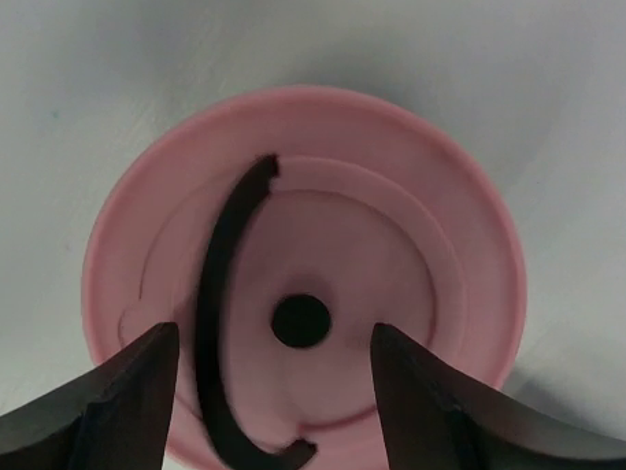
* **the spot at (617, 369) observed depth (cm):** 23.8
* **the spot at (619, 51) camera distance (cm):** 20.2
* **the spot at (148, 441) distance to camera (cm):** 11.0
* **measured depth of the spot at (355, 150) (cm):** 13.4
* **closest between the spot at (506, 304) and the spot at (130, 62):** spot at (506, 304)
